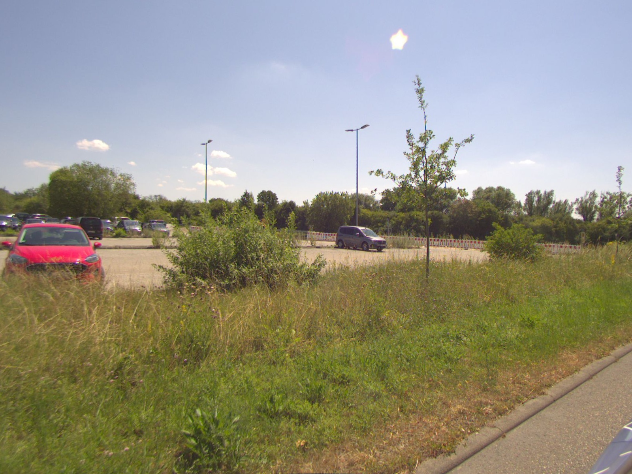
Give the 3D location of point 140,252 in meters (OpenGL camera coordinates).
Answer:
(-8.51, -0.73, -19.19)

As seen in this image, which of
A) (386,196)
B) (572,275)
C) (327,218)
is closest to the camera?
(386,196)

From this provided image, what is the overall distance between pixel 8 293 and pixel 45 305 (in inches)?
34.6

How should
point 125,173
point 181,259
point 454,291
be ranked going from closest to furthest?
point 454,291 → point 181,259 → point 125,173

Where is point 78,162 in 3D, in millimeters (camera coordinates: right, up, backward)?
(-31197, 9403, -51737)

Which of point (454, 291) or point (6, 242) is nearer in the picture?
point (454, 291)

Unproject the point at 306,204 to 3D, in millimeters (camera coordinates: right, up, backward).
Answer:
(-1563, 5082, -63345)

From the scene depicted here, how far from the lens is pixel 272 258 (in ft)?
28.7

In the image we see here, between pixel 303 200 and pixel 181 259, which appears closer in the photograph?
pixel 181 259

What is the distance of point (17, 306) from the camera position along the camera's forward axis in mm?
5229

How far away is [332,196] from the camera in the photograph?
6154 cm

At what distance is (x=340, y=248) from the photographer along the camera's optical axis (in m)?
29.3

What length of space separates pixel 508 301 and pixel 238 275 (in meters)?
5.42

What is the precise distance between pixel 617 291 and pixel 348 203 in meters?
54.0

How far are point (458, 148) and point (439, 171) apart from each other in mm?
845

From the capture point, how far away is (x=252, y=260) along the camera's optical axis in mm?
8853

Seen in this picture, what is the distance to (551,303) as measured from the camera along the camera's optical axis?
7708mm

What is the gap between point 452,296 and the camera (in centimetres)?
756

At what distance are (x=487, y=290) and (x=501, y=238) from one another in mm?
10164

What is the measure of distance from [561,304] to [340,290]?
417cm

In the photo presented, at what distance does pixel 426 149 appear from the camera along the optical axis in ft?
29.8

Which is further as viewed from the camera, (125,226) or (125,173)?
(125,173)

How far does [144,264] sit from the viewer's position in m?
15.0
